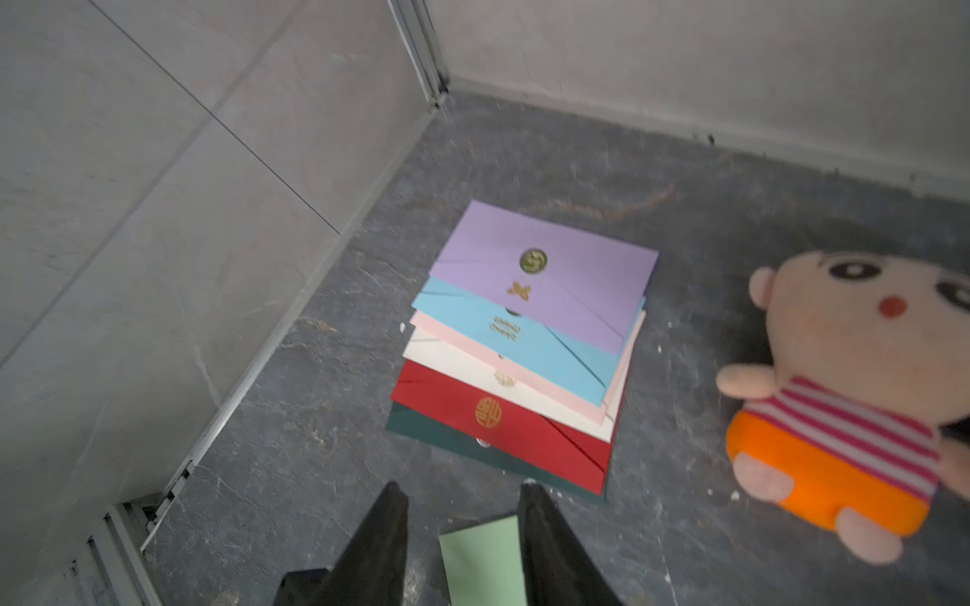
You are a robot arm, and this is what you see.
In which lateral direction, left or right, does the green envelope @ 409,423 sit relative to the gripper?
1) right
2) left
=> 2)
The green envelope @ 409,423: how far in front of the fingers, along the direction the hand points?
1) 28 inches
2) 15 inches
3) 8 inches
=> 3)
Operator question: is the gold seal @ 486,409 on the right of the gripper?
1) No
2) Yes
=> 2)
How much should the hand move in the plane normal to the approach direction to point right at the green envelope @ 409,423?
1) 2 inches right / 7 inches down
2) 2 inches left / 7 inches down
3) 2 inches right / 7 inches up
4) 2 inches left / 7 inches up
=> 2)
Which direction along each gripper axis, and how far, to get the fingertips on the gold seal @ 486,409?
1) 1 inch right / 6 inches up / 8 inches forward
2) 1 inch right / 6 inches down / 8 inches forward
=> 2)
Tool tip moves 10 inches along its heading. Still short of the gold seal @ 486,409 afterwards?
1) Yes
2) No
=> 2)
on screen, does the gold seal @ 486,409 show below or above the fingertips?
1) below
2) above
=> 2)
